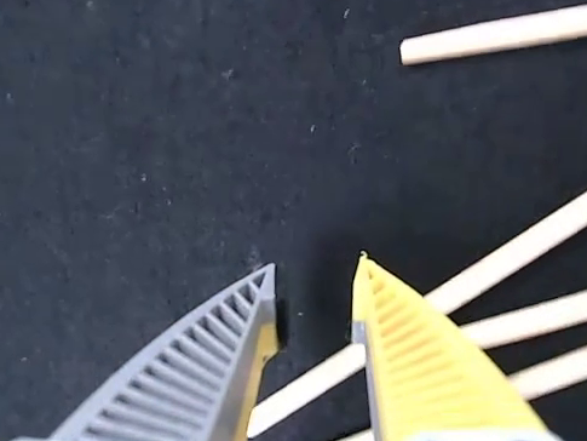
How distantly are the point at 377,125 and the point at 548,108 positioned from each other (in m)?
0.04

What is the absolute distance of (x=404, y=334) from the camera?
10.2 cm

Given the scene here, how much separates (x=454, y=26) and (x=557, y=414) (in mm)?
91

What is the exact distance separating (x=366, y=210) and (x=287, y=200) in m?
0.02

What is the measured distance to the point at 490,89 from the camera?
0.12m

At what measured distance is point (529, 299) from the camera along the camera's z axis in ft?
0.41

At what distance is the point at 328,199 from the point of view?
13.3cm

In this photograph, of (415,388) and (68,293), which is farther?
(68,293)

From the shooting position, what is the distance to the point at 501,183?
0.12 m

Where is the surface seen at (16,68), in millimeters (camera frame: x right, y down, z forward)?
(-75, -41, 151)

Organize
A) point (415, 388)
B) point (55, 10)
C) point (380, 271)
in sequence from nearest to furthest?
point (415, 388) → point (380, 271) → point (55, 10)

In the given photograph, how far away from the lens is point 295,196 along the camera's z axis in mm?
135

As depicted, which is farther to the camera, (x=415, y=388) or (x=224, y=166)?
(x=224, y=166)

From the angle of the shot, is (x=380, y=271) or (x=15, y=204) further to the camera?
(x=15, y=204)

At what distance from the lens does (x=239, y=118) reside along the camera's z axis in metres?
0.14

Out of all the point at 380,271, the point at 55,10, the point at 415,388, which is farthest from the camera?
the point at 55,10

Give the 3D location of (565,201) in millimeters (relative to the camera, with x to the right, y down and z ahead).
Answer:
(61, -4, 122)

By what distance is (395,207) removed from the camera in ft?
0.43

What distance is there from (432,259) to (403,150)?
0.03 metres

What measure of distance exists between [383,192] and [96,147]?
76 millimetres

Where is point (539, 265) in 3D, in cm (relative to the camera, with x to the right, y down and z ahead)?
(5.5, 1.0, 12.3)

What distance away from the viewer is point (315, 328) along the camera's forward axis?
0.14 m

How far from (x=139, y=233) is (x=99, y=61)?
46mm
